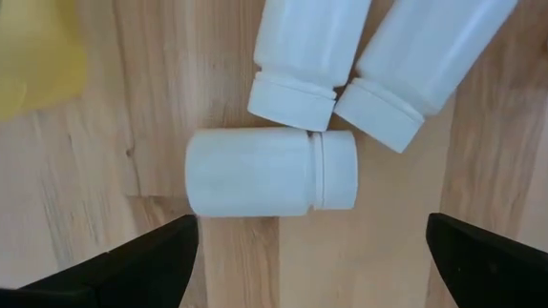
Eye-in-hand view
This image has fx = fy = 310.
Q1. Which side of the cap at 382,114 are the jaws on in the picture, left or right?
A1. Left

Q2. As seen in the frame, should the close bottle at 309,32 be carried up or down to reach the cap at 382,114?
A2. Down

